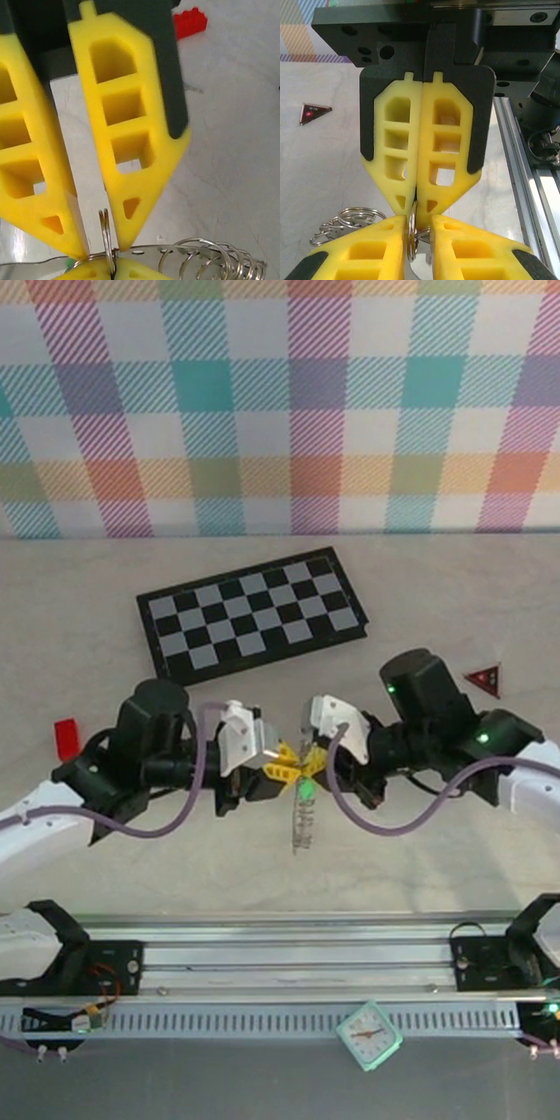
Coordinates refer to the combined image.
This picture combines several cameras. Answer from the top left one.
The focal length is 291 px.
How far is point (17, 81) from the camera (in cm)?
7.1
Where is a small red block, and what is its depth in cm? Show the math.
Position in the image: (189, 23)
Edges: (185, 10), (194, 34)
Apparent size = sqrt((194 - 185)^2 + (34 - 10)^2) = 26 px
Actual size ≈ 3.5 cm
Depth = focal length * actual size / apparent size = 291 * 3.5 / 26 = 39.2 cm
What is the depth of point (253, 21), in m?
0.44
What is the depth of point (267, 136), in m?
0.33
